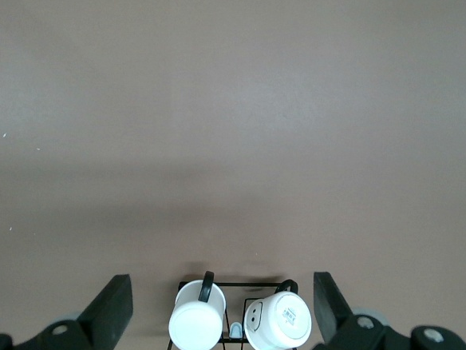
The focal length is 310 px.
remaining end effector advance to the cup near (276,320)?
approximately 28.8 centimeters
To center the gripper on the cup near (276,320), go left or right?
right
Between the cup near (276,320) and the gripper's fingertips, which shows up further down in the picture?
the cup near (276,320)
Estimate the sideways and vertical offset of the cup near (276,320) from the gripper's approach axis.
right by 6.4 centimeters, then down by 21.3 centimeters
